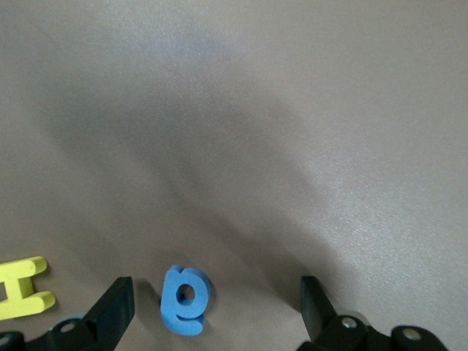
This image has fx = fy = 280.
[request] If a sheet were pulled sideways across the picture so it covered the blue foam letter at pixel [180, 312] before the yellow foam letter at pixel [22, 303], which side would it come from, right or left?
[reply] right
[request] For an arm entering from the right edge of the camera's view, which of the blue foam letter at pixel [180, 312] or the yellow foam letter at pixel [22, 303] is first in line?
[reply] the blue foam letter
